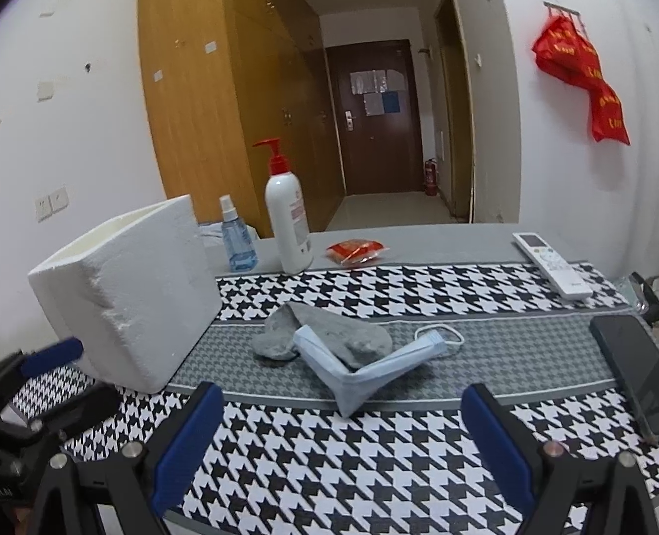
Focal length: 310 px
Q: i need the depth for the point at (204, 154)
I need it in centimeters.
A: 145.3 cm
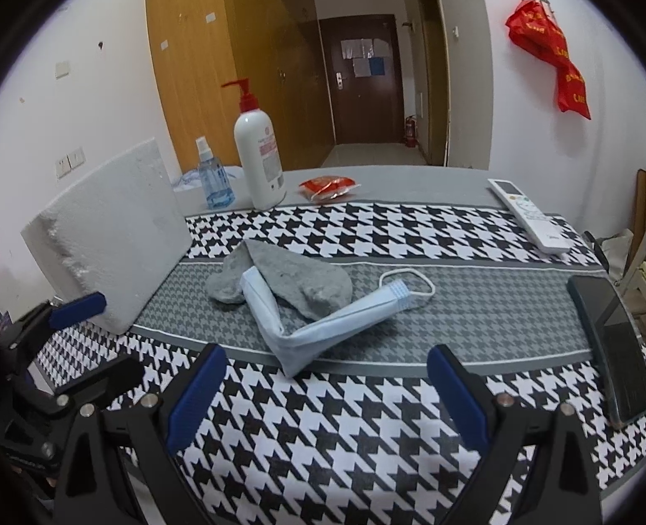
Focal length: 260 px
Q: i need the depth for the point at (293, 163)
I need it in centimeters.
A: 200.4 cm
